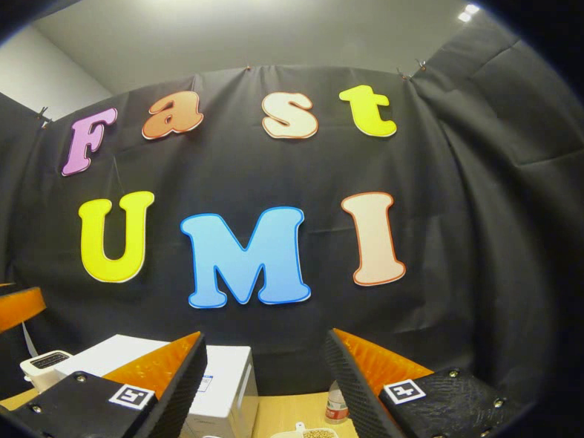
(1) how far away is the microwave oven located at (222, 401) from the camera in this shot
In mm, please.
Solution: 248 millimeters.
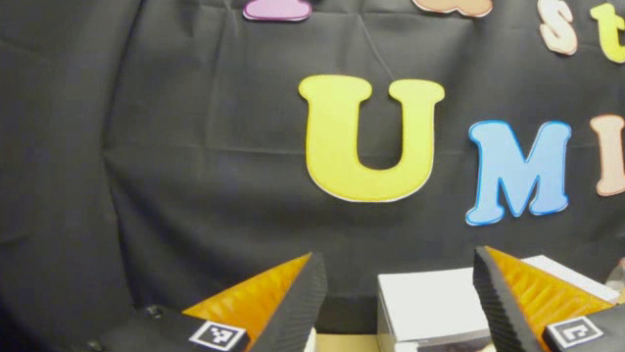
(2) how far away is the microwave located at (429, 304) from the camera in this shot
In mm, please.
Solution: 509 millimeters.
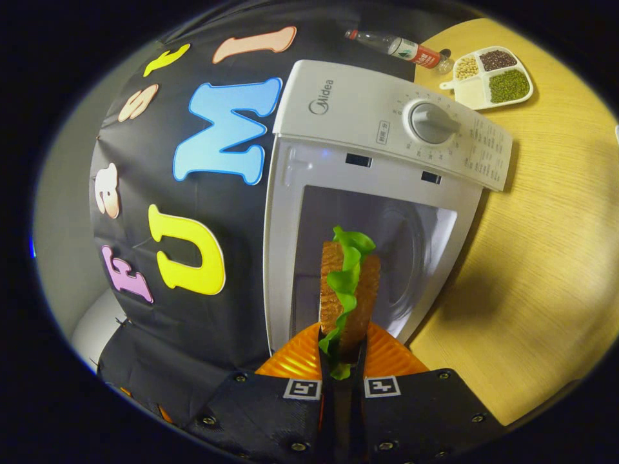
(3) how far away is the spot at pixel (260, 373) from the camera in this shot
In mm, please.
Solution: 69 millimeters.
